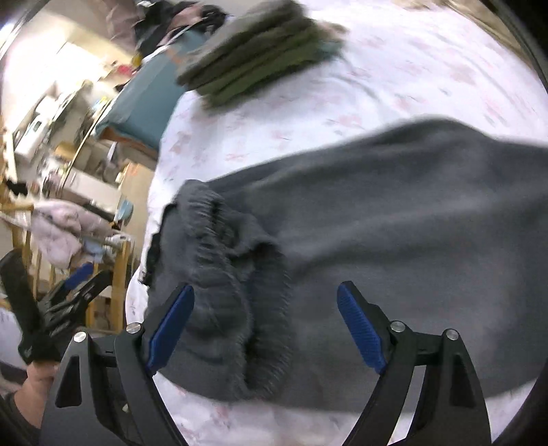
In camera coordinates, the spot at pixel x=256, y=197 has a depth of 0.245 m.
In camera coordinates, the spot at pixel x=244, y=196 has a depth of 0.257 m.
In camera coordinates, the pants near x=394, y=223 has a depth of 0.158 m.
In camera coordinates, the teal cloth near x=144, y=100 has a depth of 0.462 m.
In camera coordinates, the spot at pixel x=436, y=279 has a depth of 0.131 m.
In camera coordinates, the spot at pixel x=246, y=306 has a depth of 0.192 m.
